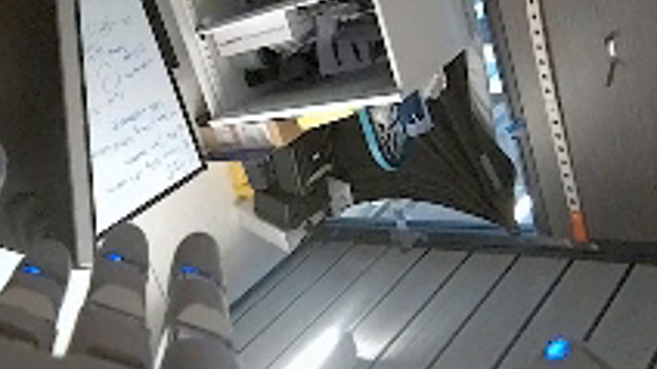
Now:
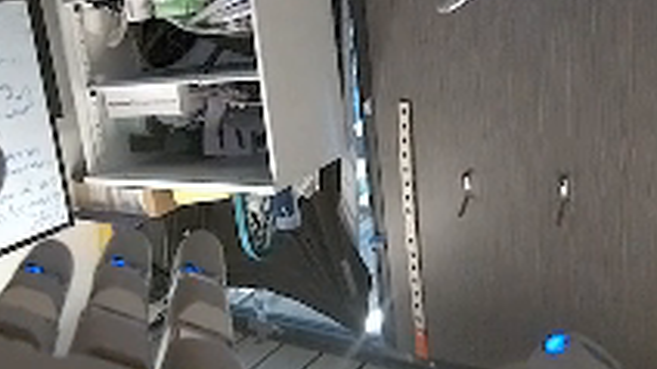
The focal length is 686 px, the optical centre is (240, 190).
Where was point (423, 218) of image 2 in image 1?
[564, 95]
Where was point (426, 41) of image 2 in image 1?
out of view
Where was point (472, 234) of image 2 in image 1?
[623, 101]
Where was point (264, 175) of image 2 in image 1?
[387, 83]
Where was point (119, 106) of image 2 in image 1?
[229, 44]
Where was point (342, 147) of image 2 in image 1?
[465, 37]
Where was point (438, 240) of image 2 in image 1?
[585, 115]
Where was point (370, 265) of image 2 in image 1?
[511, 154]
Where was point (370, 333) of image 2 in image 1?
[521, 224]
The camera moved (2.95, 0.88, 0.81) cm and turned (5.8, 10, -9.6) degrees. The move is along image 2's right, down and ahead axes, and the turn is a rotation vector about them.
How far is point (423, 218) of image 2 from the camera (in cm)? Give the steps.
Match in image 1: (564, 95)
Lens distortion: small, but non-square pixels can throw off triangulation
Estimated depth ≈ 234.6 cm
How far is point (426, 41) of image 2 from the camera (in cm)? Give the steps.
Match in image 1: out of view, so can't triangulate
Estimated depth ≈ 217.3 cm
